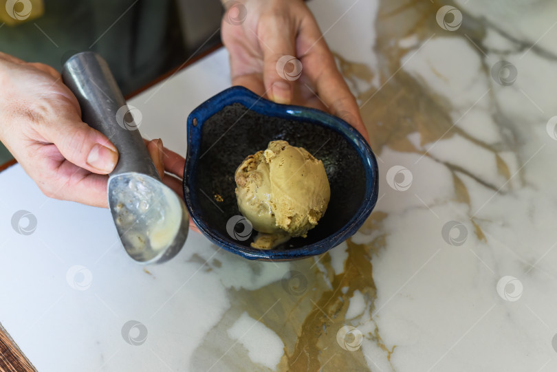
What would you say the width of the scoop of ice cream near (282, 190) is? Tell me briefly.
6.9 centimetres wide.
which is deeper the blue ceramic bowl or the metal ice cream scoop near (134, 167)
Tell me briefly.
Farther: the blue ceramic bowl
Would the blue ceramic bowl make it through a 10 centimetres-wide passage? Return a boolean.
false
Is the ice cream scoop handle more than 2 centimetres wide, edge to edge? Return a boolean.
true
How far into the scene is the scoop of ice cream near (282, 190), counting from the camera? Tell me briefly.
Looks like 51.2 centimetres.
Along the viewing direction, how far away is the ice cream scoop handle? Tell me briefly.
Depth: 51.1 centimetres.
How far does the ice cream scoop handle extend at its longest? Tell me briefly.
I'd say 10.9 centimetres.
So how long's the metal ice cream scoop near (134, 167)? Tell me briefly.
I'd guess 15.3 centimetres.
